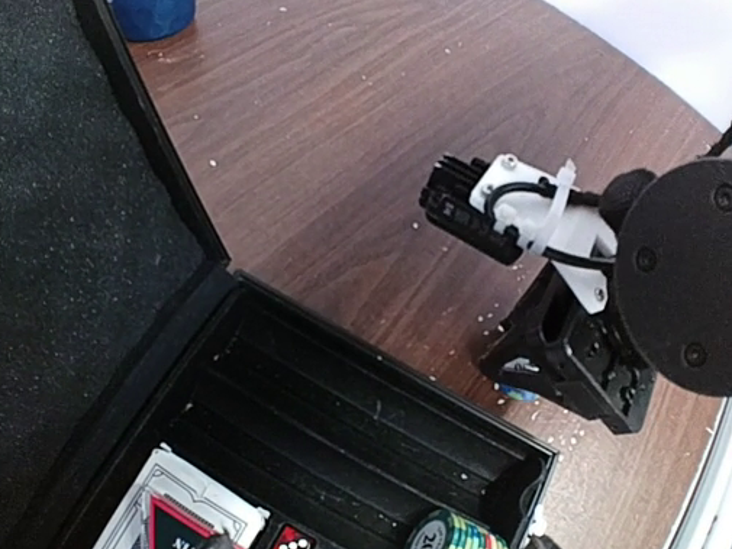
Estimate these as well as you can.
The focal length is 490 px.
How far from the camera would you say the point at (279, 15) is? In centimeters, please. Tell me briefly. It's roughly 44.3 centimetres from the lens.
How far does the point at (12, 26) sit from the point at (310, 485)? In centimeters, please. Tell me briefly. Straight line: 24.6 centimetres.
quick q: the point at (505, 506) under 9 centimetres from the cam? no
